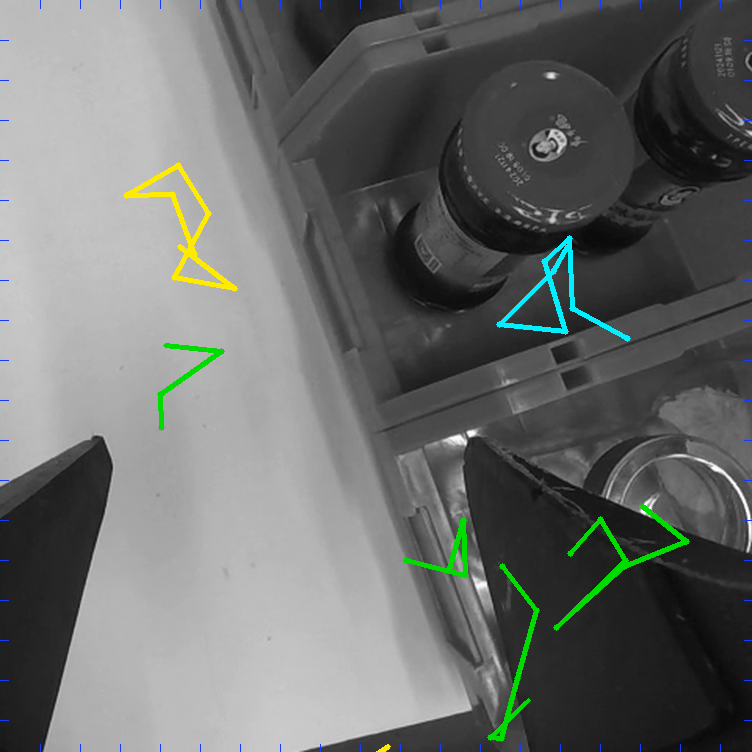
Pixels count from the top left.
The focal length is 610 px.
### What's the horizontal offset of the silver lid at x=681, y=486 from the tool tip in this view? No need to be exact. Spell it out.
sixteen centimetres right

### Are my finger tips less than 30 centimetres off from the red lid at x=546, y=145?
yes

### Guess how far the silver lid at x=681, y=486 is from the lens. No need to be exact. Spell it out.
twenty-five centimetres

